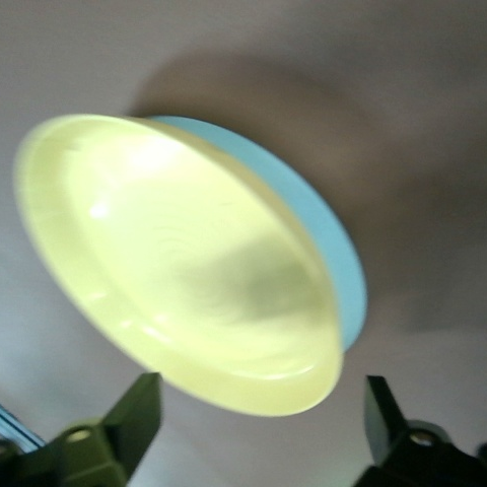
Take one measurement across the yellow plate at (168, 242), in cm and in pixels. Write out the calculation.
True size ≈ 16.8 cm
Edge pixels: (48, 122), (323, 397)
Apparent size = sqrt((323 - 48)^2 + (397 - 122)^2) = 389 px
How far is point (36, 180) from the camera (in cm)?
18.8
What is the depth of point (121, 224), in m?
0.209
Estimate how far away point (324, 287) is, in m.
0.152
